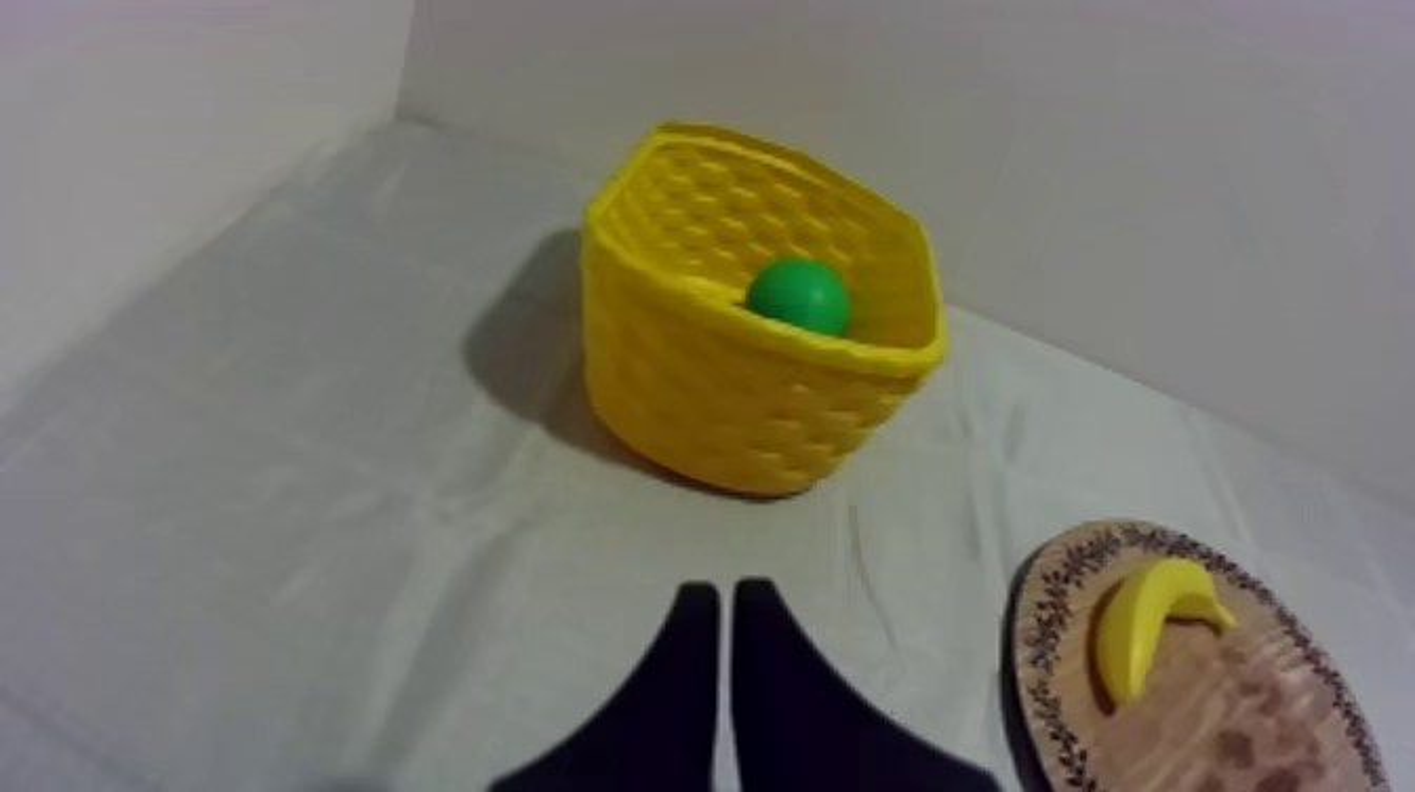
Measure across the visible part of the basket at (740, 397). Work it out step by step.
Real size ≈ 17.1 cm
Opposite edges: (584, 227), (899, 401)
Size in the image = √((899 - 584)² + (401 - 227)²) = 360 px
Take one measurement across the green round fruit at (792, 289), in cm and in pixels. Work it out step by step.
Real size ≈ 5.8 cm
Opposite edges: (755, 279), (846, 305)
Size in the image = √((846 - 755)² + (305 - 279)²) = 95 px
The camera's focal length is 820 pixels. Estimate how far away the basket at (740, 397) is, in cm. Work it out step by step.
Depth = focal length · real size / size in the image = 820 · 17.1 / 360 = 39.0 cm
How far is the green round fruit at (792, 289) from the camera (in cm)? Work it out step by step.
Depth = focal length · real size / size in the image = 820 · 5.8 / 95 = 50.1 cm
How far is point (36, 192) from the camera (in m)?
0.307
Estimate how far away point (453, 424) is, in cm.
40.8
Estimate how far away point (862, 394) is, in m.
0.376
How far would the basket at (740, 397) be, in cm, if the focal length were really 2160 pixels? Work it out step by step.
Depth = focal length · real size / size in the image = 2160 · 17.1 / 360 = 102.6 cm
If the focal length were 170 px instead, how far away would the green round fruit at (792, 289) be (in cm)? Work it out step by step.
Depth = focal length · real size / size in the image = 170 · 5.8 / 95 = 10.4 cm
